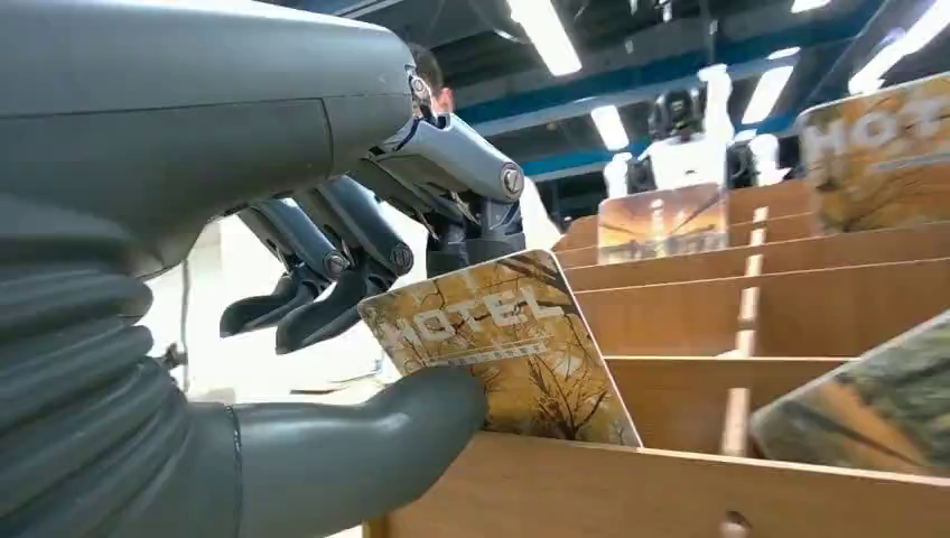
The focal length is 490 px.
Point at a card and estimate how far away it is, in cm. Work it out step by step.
Pixel: (658, 223)
Edge pixels: (598, 230), (725, 215)
Apparent span = sqrt((725 - 598)^2 + (230 - 215)^2) = 128 px
Physical span: about 4.7 cm
Depth = focal length * physical span / apparent span = 490 * 4.7 / 128 = 18.0 cm
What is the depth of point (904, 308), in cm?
11.9
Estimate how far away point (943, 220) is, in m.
0.136
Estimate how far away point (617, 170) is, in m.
2.063
